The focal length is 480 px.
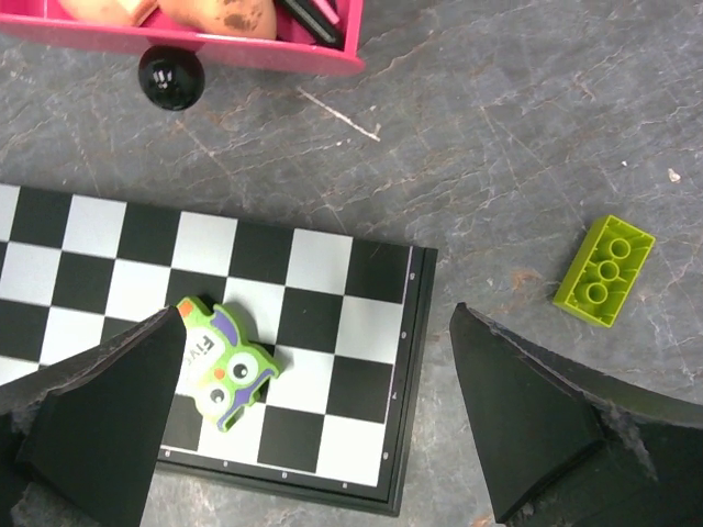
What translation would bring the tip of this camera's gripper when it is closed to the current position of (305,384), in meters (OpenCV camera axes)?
(-0.016, 0.054, 0.130)

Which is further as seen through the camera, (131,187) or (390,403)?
(131,187)

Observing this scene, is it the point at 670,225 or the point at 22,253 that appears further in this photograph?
the point at 670,225

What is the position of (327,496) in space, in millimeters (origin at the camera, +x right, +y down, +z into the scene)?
(-14, 136, 274)

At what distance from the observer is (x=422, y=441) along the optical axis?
0.315 m

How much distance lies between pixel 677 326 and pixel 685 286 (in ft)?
0.091

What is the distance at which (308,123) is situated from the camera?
0.331 m

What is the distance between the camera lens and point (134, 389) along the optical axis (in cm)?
10.7

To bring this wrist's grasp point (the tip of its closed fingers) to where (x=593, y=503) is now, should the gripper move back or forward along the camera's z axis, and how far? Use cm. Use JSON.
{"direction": "back", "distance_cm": 7.4}

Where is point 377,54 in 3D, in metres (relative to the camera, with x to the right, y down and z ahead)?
(0.018, -0.148, 0.337)

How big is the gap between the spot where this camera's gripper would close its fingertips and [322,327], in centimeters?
13.5

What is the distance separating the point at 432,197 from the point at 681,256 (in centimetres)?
17.0

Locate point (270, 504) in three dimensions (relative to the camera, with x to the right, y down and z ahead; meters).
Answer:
(-0.054, 0.159, 0.309)

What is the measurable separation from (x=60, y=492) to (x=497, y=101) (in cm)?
33.5

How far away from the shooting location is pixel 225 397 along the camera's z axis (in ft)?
0.851

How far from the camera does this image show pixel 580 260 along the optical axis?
0.311 m

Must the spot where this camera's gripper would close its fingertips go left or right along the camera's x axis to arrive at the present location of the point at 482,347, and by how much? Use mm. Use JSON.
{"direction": "right", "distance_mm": 45}

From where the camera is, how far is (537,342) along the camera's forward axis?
0.322 metres

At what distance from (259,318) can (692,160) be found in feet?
1.011

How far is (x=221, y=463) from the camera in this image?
27.5 centimetres

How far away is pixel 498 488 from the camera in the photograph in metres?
0.114

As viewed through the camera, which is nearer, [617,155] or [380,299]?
[380,299]

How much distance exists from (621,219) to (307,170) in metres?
0.215

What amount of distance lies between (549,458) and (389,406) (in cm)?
19.7

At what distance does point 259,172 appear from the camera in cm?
32.8
